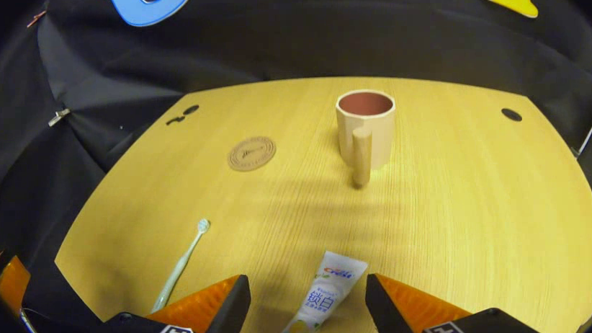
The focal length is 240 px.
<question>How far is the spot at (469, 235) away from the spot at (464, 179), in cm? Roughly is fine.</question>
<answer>~10 centimeters</answer>
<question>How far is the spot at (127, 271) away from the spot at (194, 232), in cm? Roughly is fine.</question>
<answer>~15 centimeters</answer>
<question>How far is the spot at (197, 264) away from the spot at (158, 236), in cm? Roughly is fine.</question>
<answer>~10 centimeters</answer>
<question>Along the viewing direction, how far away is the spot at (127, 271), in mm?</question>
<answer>~259 millimeters</answer>
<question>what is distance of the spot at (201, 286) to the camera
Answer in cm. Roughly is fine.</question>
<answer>~23 centimeters</answer>
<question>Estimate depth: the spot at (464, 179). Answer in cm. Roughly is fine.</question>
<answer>~27 centimeters</answer>
